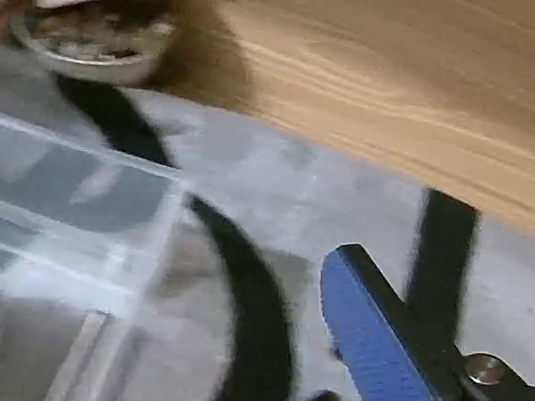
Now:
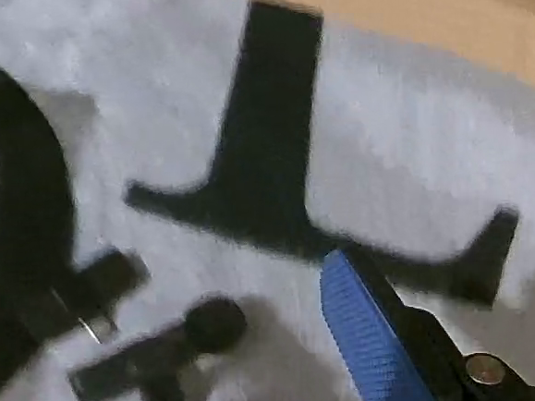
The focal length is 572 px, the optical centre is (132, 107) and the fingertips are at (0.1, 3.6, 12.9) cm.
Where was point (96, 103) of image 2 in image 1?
[312, 267]
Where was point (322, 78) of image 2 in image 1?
[474, 264]
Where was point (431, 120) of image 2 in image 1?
out of view
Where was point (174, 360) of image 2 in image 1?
out of view
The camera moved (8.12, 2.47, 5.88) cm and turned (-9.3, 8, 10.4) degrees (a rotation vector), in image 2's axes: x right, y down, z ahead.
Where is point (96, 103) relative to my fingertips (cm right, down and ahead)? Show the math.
In image 1: (312, 267)
Lens distortion: too large to triangulate
Depth by eye ~ 25.6 cm
Right of the camera = (x - centre x) * depth / focal length = (96 - 132) * 25.6 / 572 = -1.6 cm
Down from the camera = (y - centre y) * depth / focal length = (103 - 107) * 25.6 / 572 = -0.2 cm
Offset = (right, down, depth) - fingertips = (-1.6, -0.2, 25.6) - (0.1, 3.6, 12.9) = (-1.7, -3.8, 12.7) cm
Between the fingers? no
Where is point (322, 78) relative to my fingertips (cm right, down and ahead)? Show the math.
In image 1: (474, 264)
Lens distortion: too large to triangulate
Depth by eye ~ 26.9 cm
Right of the camera ~ 9.3 cm
Down from the camera ~ -1.4 cm
Offset = (right, down, depth) - fingertips = (9.3, -1.4, 26.9) - (0.1, 3.6, 12.9) = (9.2, -5.0, 14.0) cm
Between the fingers? no
